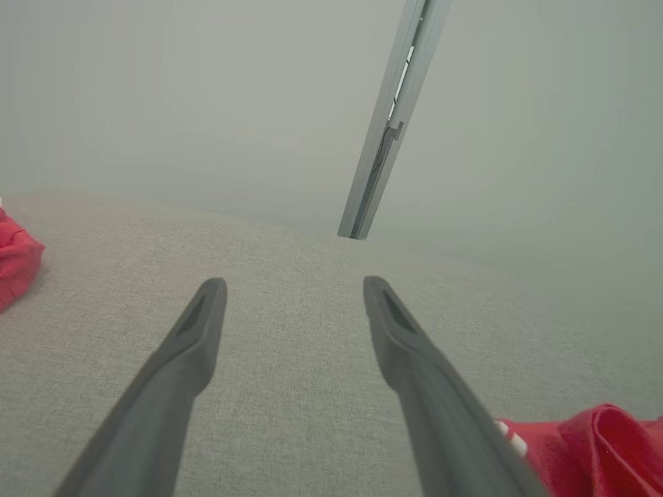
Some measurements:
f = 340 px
Need depth of the spot at pixel [29, 220] from the camera. Answer in a sentence.
By my estimate, the spot at pixel [29, 220] is 33 centimeters from the camera.
Pick the nearer of the spot at pixel [208, 187] and the spot at pixel [170, 39]. Answer in a sentence.
Comparing how far the spot at pixel [208, 187] and the spot at pixel [170, 39] are from the camera, the nearer is the spot at pixel [170, 39].
is the spot at pixel [179, 148] more distant from the lens than the spot at pixel [148, 34]
Return a boolean.
true
How far back from the lens is the spot at pixel [596, 162]? Answer in a sentence.
Measured from the camera, the spot at pixel [596, 162] is 75 centimeters away.
How far is the spot at pixel [311, 185] from me, looking through this camera? Answer in a sentence.
By my estimate, the spot at pixel [311, 185] is 74 centimeters from the camera.
How far is the spot at pixel [179, 148] from the spot at pixel [596, 162]? Answer in a sentence.
The Euclidean distance from the spot at pixel [179, 148] to the spot at pixel [596, 162] measures 87 centimeters.
Between the spot at pixel [311, 185] and the spot at pixel [148, 34], how far is it? Answer in a sentence.
The vector from the spot at pixel [148, 34] to the spot at pixel [311, 185] has a length of 41 centimeters.
